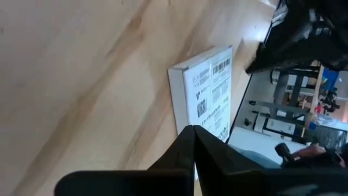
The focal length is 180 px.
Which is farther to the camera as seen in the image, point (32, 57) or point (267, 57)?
point (267, 57)

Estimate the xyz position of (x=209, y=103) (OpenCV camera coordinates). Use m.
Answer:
(0.032, 0.003, 0.164)

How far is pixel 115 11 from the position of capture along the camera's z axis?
9.2 cm

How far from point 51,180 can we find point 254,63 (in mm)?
192

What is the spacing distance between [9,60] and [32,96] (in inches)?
0.60

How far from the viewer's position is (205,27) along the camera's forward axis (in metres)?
0.165

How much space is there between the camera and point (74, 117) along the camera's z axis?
3.39 inches

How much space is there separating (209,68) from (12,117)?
5.12 inches

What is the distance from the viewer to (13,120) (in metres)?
0.068

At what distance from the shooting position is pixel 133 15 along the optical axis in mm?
101

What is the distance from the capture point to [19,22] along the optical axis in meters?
0.064

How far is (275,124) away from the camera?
3.057 meters

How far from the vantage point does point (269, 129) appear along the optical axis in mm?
3077

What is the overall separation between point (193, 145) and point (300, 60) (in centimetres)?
14.5

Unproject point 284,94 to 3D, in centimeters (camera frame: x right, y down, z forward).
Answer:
(201.8, -9.9, 324.5)

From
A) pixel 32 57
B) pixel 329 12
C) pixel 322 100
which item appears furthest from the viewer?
pixel 322 100

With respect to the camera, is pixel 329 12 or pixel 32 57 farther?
pixel 329 12
